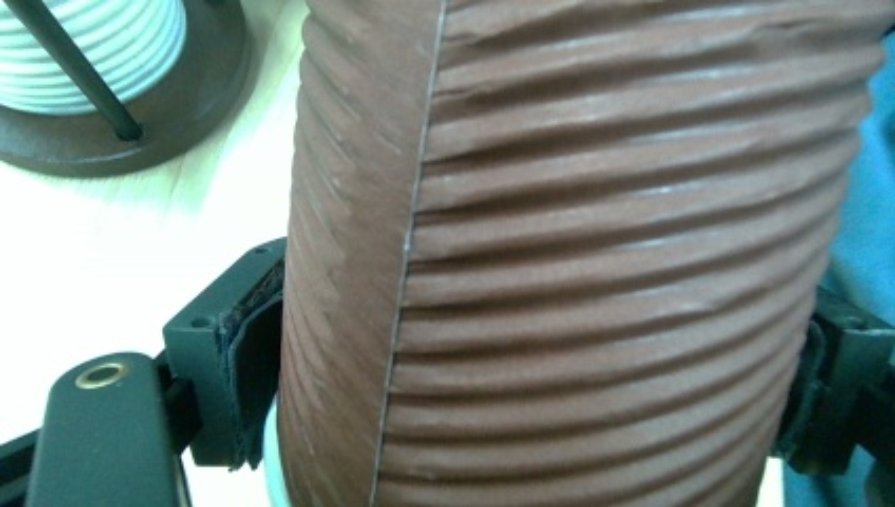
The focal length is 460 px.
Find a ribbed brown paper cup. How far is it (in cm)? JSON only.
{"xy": [589, 275], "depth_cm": 4.7}
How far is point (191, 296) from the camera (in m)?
0.15
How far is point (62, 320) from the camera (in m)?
0.15
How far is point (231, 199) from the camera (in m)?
0.17
